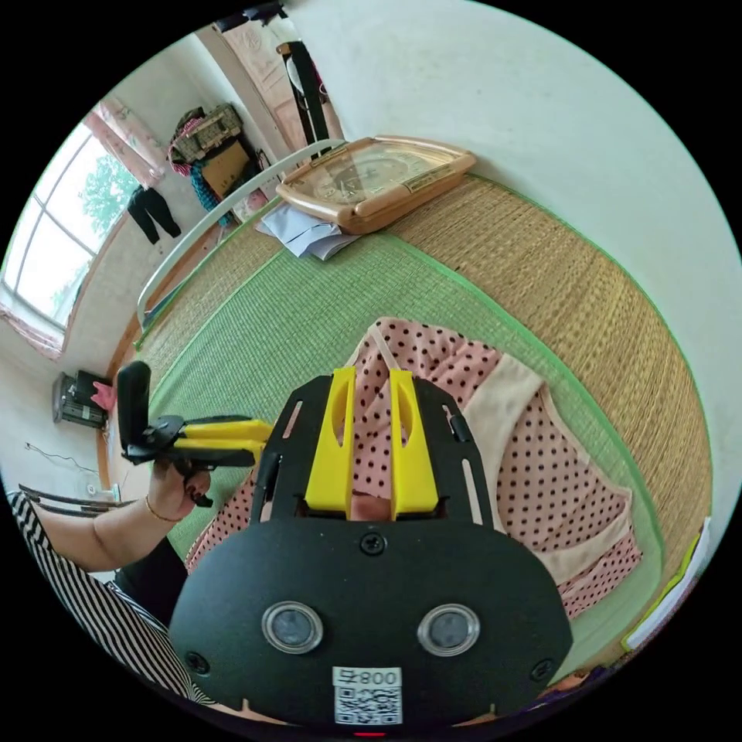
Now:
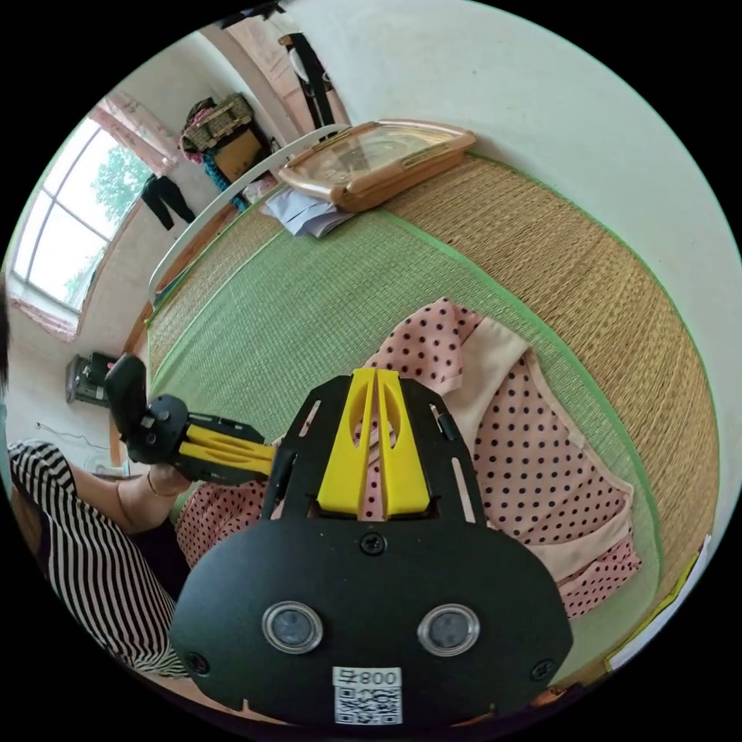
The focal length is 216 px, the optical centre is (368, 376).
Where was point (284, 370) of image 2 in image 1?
hidden
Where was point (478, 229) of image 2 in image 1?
[483, 255]
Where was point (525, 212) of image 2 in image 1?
[525, 237]
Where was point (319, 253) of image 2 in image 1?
[325, 277]
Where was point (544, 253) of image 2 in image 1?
[544, 278]
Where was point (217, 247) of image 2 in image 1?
[209, 266]
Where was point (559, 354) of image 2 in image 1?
[562, 376]
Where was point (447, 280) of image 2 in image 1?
[458, 309]
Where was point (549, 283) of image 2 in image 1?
[550, 308]
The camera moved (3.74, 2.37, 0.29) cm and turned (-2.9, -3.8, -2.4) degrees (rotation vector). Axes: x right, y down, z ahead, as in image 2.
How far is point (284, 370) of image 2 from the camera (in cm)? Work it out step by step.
Match in image 1: hidden, so can't triangulate
Estimated depth: about 27.3 cm
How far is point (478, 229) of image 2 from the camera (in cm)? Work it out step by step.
Match in image 1: (483, 255)
Lens distortion: too large to triangulate
Estimated depth: about 23.7 cm
